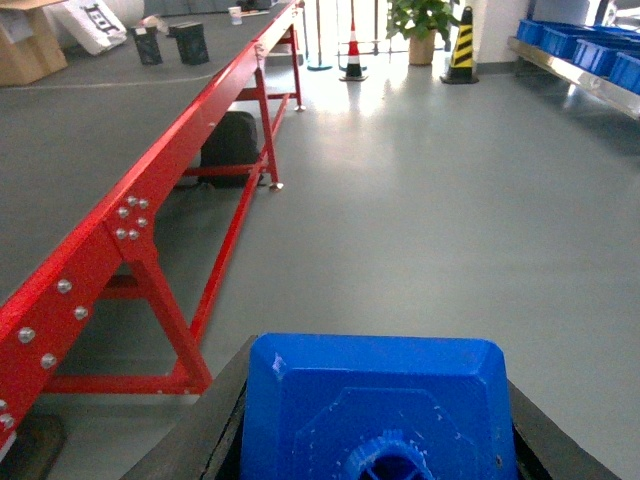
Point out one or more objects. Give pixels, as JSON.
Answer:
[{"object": "containers", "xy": [591, 49]}]

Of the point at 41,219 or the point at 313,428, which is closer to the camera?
the point at 313,428

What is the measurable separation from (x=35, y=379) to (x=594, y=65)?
3.269m

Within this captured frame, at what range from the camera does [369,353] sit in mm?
67

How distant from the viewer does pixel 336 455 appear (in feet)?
0.203

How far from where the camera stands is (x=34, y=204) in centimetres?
73.3

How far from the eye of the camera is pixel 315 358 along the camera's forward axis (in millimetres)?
65

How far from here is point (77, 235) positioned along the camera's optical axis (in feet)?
2.075

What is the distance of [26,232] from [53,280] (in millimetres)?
176

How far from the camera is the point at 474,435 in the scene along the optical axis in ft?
0.203

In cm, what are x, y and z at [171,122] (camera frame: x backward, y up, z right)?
(-103.3, 33.2, -40.8)

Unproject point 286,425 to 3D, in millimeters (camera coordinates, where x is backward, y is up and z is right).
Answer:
(-62, -27, -7)

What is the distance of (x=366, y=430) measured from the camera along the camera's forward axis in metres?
0.063

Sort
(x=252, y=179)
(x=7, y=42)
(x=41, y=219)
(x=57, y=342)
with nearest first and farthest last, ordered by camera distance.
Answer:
(x=57, y=342) < (x=41, y=219) < (x=7, y=42) < (x=252, y=179)

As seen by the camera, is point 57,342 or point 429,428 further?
point 57,342

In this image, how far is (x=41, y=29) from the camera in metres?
1.502

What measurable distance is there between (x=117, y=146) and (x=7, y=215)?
0.969ft
